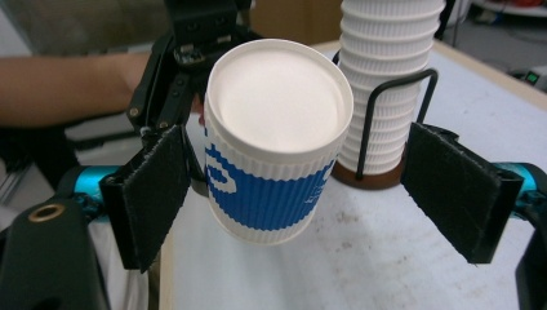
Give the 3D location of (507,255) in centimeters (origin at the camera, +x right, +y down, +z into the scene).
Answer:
(20.4, 8.8, 24.3)

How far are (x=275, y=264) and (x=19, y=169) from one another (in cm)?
164.8

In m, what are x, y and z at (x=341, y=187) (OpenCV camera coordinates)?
(0.076, 0.037, 0.314)

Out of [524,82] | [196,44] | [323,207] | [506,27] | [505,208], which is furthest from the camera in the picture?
[506,27]

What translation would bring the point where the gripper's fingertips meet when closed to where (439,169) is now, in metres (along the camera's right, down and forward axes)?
(0.041, -0.002, -0.028)

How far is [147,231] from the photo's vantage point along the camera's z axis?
0.238ft

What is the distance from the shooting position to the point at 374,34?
0.215 metres

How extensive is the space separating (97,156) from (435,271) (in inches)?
61.14

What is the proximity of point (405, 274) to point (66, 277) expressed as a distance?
25.5cm

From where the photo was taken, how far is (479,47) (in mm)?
2048

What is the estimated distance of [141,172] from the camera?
2.75 inches

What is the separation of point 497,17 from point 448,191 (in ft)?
10.187

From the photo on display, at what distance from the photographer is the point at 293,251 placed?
10.37 inches

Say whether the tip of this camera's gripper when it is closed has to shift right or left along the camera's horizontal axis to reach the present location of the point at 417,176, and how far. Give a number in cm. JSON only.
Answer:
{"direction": "right", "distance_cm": 4.0}

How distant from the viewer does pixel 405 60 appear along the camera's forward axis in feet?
0.732

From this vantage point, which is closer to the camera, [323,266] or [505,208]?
[505,208]

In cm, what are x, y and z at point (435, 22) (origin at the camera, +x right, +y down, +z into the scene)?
(12.5, -10.1, 21.4)

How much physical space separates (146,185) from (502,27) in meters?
3.061

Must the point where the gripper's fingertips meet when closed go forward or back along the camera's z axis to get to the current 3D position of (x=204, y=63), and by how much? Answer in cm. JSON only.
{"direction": "forward", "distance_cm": 8.8}

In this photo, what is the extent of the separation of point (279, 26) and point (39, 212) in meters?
2.049

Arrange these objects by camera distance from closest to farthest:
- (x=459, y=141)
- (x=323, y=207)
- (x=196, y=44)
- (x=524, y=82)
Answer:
(x=196, y=44) < (x=323, y=207) < (x=459, y=141) < (x=524, y=82)

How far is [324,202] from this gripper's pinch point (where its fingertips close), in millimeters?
200

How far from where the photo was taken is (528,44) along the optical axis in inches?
78.87

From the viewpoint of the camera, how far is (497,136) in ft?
1.166

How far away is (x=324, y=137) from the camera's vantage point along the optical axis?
0.106m

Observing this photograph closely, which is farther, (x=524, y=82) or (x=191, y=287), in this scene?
(x=524, y=82)

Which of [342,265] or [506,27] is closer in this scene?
[342,265]
